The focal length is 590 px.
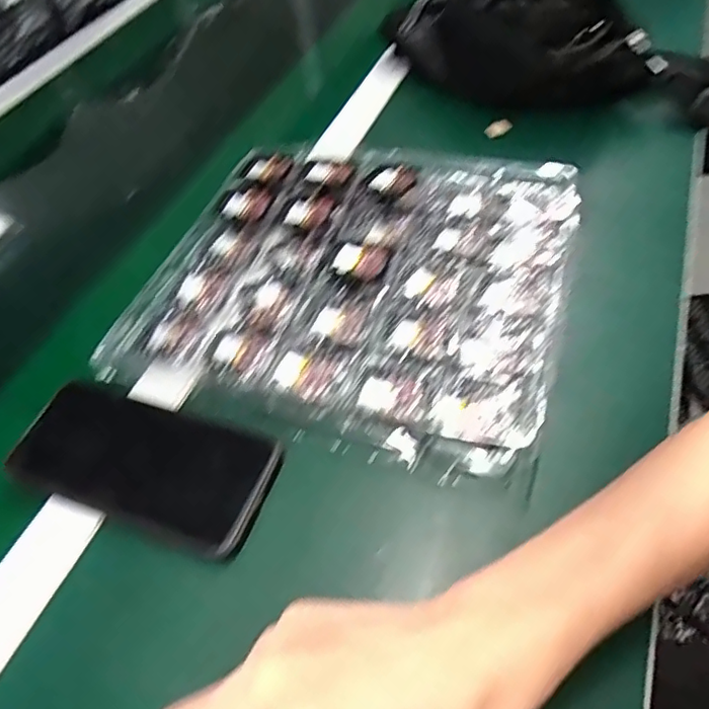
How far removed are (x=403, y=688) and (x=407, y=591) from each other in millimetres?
105

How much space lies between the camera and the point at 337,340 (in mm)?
396

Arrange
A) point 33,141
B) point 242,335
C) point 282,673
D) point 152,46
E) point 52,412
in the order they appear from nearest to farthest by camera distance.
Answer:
1. point 282,673
2. point 52,412
3. point 242,335
4. point 33,141
5. point 152,46

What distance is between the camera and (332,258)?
1.450ft

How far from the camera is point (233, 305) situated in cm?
43.4

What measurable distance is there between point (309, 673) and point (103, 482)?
0.608ft

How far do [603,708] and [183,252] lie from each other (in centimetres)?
40.8

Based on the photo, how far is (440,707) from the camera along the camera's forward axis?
0.733ft

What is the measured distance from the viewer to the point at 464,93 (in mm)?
629

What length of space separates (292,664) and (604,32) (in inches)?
24.47

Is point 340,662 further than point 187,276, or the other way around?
point 187,276

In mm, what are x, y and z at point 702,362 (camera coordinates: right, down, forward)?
(708, 15, 1211)

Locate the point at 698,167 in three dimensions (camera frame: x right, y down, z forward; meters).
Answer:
(0.317, -0.173, 0.549)

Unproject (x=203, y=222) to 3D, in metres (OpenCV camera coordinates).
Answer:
(-0.126, -0.110, 0.493)

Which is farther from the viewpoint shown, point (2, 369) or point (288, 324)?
point (2, 369)

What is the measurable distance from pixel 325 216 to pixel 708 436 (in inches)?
12.08

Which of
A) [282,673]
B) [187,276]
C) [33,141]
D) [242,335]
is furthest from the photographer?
[33,141]

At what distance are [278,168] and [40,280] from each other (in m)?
0.527

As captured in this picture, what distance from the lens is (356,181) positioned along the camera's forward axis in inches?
19.49

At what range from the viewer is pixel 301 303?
1.397ft

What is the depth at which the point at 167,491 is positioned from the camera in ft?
1.150

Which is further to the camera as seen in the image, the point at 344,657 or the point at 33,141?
the point at 33,141

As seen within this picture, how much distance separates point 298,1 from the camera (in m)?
1.282
